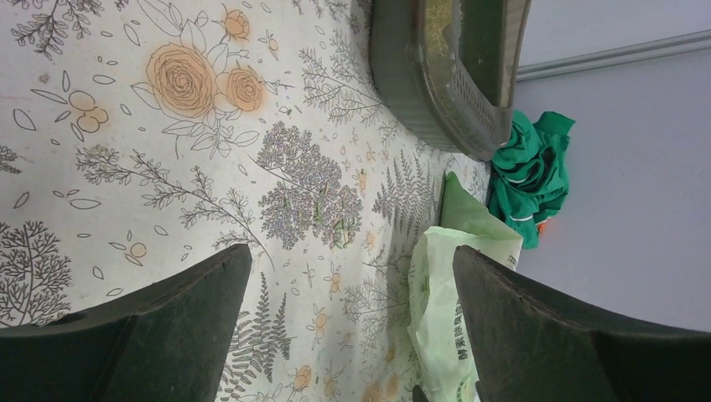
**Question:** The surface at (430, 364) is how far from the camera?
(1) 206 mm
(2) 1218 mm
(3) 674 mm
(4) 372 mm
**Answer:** 4

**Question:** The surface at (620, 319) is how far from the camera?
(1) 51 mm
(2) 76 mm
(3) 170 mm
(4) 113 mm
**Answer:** 2

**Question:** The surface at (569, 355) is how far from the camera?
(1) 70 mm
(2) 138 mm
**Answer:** 1

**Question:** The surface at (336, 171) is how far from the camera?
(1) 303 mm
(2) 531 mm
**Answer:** 1

